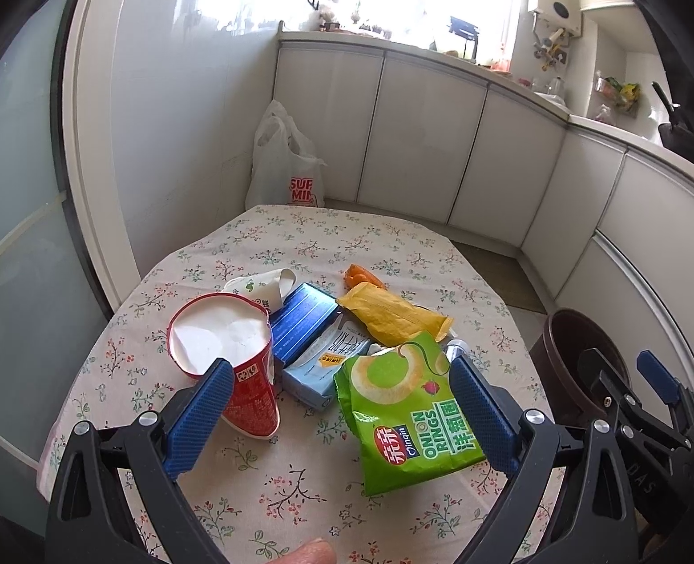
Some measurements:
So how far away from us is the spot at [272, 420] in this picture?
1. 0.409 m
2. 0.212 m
2

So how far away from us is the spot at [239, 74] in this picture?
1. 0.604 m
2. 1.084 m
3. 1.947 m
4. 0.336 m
1

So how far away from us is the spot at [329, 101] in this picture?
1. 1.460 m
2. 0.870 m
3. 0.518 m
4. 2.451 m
2

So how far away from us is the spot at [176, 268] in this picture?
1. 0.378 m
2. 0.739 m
1

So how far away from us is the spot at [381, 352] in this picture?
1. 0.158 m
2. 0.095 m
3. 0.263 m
3

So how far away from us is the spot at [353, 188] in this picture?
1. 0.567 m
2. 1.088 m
2

